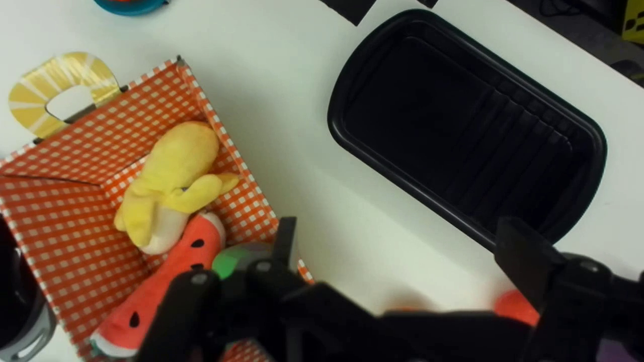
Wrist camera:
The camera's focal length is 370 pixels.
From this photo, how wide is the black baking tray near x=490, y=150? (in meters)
0.153 m
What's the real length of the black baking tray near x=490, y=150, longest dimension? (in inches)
10.1 in
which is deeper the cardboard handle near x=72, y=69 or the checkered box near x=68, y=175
the checkered box
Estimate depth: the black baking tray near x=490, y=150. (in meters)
0.367 m
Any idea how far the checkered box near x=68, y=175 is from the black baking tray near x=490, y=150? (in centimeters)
40.4 cm
